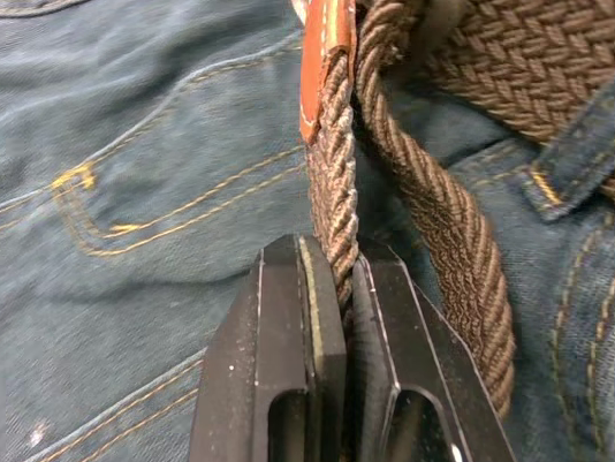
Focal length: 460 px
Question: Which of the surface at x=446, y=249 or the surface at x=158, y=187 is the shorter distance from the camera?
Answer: The surface at x=446, y=249.

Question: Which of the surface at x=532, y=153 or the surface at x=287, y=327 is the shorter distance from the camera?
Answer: The surface at x=287, y=327.

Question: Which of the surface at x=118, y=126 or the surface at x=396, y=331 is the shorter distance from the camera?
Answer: The surface at x=396, y=331.

